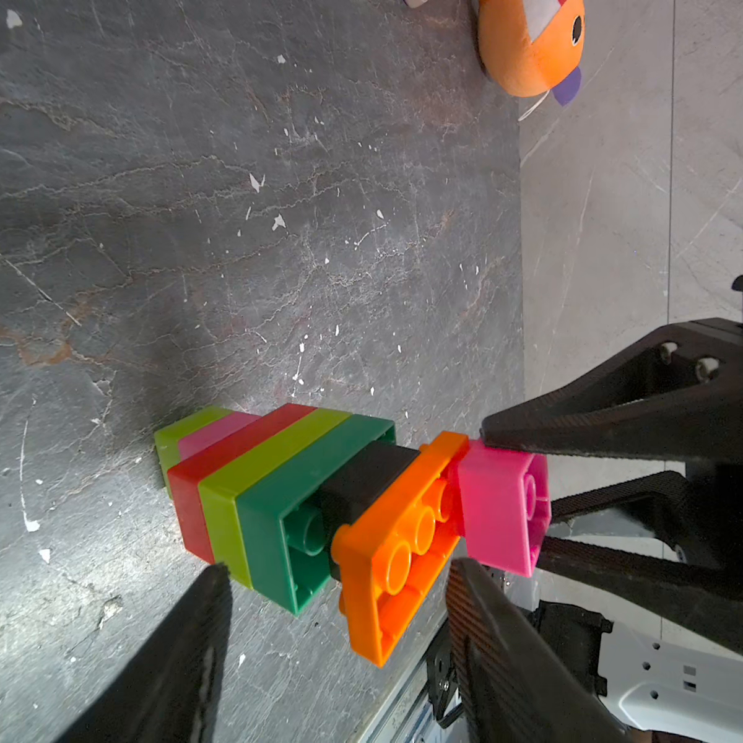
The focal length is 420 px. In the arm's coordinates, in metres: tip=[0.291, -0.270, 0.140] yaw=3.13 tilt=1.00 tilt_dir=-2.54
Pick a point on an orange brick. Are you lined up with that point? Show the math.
Orange brick: pixel (398, 560)
Going straight down, the gripper lands at: (336, 588)
Error right in the image ≈ 0.011 m
Error up in the image ≈ 0.005 m
Image right, in the arm's axes = (cos(yaw), sin(yaw)) = (cos(3.13), sin(3.13)) = (-1.000, 0.012)
Image up, in the arm's axes = (-sin(yaw), cos(yaw)) = (-0.012, -1.000)
Move = error right * image right + error up * image up = 0.011 * (-1.000, 0.012) + 0.005 * (-0.012, -1.000) = (-0.011, -0.005) m
New position = tip + move = (0.291, -0.270) + (-0.011, -0.005) = (0.280, -0.275) m
Length of the move = sqrt((-0.011)^2 + (-0.005)^2) = 0.012 m
Lined up (within 0.02 m)? 0.012 < 0.02, so yes
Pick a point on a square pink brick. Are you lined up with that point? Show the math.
Square pink brick: pixel (504, 509)
Going straight down, the gripper lands at: (336, 588)
Error right in the image ≈ 0.051 m
Error up in the image ≈ 0.010 m
Image right, in the arm's axes = (cos(yaw), sin(yaw)) = (cos(3.13), sin(3.13)) = (-1.000, 0.012)
Image up, in the arm's axes = (-sin(yaw), cos(yaw)) = (-0.012, -1.000)
Move = error right * image right + error up * image up = 0.051 * (-1.000, 0.012) + 0.010 * (-0.012, -1.000) = (-0.051, -0.009) m
New position = tip + move = (0.291, -0.270) + (-0.051, -0.009) = (0.240, -0.279) m
Length of the move = sqrt((-0.051)^2 + (-0.009)^2) = 0.052 m
Lined up (within 0.02 m)? 0.052 >= 0.02, so no
